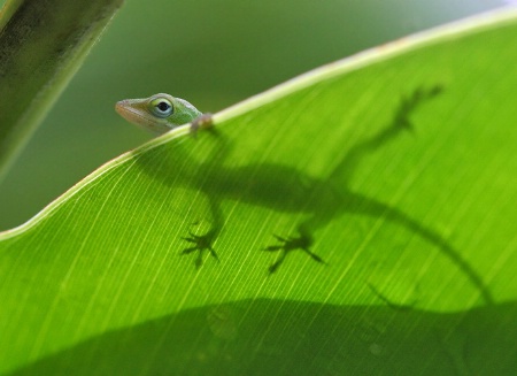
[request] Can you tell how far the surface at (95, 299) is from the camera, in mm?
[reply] About 251mm from the camera.
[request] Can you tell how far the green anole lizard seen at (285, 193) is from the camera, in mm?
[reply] About 219mm from the camera.
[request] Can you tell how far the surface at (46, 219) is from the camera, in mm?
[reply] About 237mm from the camera.
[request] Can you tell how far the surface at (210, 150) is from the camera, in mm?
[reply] About 214mm from the camera.
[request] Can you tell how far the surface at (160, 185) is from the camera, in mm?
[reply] About 230mm from the camera.
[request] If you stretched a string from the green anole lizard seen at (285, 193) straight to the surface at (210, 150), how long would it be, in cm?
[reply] Around 2.0cm, point to point.
